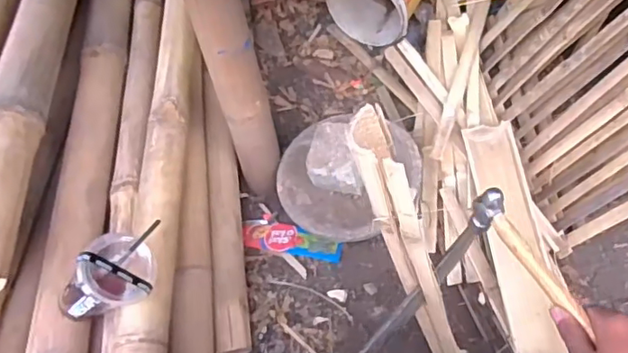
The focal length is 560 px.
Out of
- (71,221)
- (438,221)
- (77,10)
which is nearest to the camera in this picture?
(71,221)

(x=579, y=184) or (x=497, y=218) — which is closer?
(x=497, y=218)

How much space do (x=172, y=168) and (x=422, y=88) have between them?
1.570ft

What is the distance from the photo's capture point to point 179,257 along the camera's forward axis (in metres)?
0.867

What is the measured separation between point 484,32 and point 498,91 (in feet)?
0.502

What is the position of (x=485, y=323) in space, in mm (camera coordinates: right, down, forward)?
(268, 229, 857)

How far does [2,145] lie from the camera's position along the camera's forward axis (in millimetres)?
836

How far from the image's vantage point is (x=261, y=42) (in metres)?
1.242

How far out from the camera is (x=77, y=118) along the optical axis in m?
0.972

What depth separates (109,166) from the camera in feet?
3.090

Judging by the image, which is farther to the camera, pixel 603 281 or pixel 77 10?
pixel 77 10

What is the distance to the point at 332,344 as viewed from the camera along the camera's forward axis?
2.933 ft

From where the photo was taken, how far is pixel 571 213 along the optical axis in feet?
2.913

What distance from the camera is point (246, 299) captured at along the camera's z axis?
0.926m

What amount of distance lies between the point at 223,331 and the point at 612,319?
575 millimetres

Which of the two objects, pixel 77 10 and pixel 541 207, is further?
pixel 77 10

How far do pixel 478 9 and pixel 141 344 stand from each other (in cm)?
86.6

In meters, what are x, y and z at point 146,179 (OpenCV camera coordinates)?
(-0.243, 0.003, 0.884)

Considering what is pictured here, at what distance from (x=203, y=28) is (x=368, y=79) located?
0.466 metres

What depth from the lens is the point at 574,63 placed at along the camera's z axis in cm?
88.2

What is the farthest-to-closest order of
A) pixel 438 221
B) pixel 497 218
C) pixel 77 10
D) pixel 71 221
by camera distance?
pixel 77 10
pixel 438 221
pixel 71 221
pixel 497 218

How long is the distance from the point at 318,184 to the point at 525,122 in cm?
39.6

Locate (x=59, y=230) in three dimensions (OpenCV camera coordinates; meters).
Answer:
(-0.353, 0.074, 0.860)
